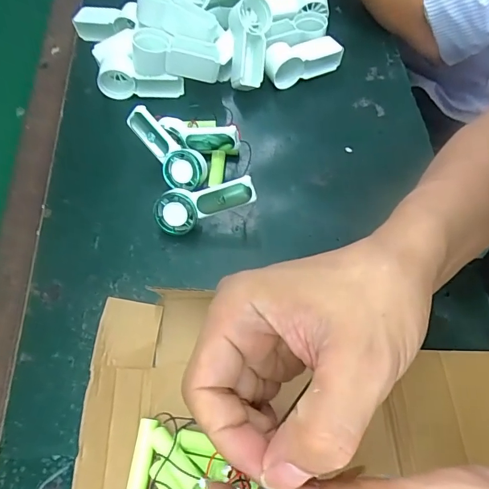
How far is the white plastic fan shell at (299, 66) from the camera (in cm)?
47.7
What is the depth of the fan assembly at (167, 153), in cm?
40.6
